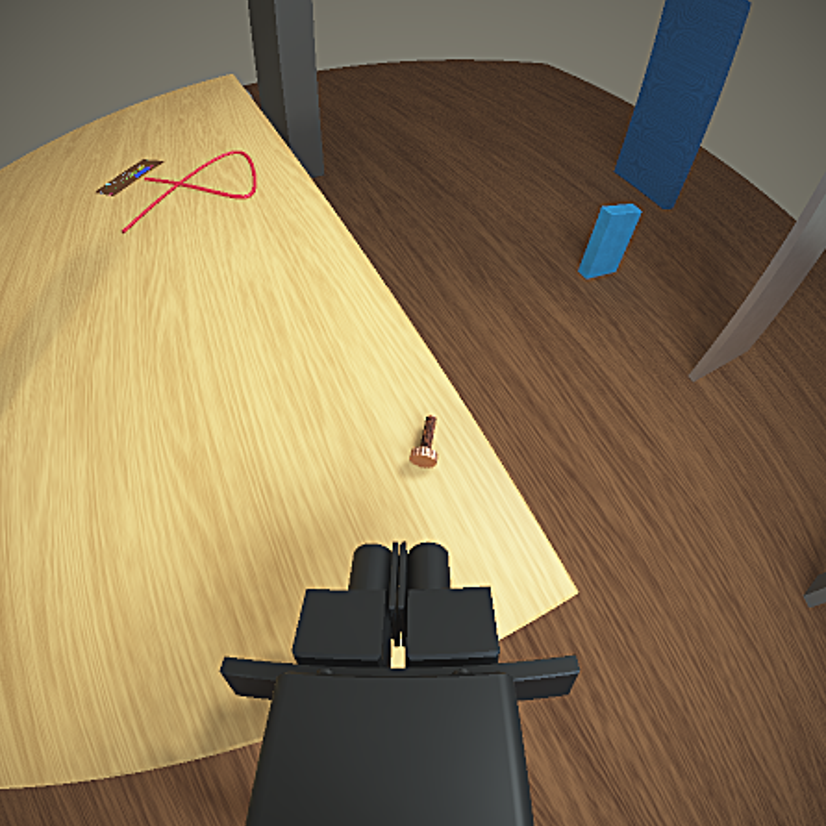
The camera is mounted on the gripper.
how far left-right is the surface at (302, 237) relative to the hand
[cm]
Roughly 8.9 cm to the left for the surface at (302, 237).

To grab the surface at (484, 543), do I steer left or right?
For the surface at (484, 543), it's right.

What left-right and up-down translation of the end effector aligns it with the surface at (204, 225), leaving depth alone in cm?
Approximately 19.1 cm to the left and 10.9 cm up.

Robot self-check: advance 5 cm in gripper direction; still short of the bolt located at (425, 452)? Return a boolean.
true

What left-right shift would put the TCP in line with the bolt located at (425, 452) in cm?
From here, 0.9 cm to the right.

